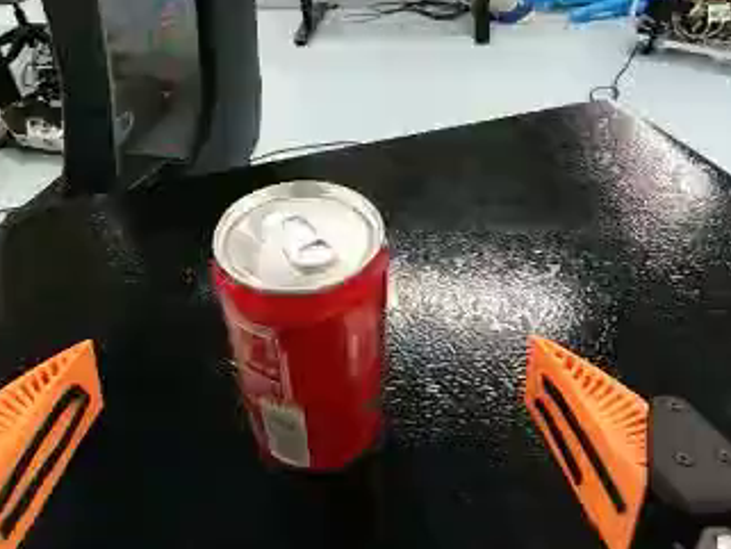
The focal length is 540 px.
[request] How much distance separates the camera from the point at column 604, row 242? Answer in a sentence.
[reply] The distance from the camera to the point at column 604, row 242 is 0.32 m.
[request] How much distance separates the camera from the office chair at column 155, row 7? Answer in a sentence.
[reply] The distance from the camera to the office chair at column 155, row 7 is 0.46 m.
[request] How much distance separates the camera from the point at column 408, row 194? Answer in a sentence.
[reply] The distance from the camera to the point at column 408, row 194 is 0.36 m.
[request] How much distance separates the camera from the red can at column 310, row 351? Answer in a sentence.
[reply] The distance from the camera to the red can at column 310, row 351 is 0.17 m.
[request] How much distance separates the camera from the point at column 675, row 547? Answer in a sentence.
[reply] The distance from the camera to the point at column 675, row 547 is 0.12 m.
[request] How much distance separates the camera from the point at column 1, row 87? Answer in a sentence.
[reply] The distance from the camera to the point at column 1, row 87 is 1.88 m.
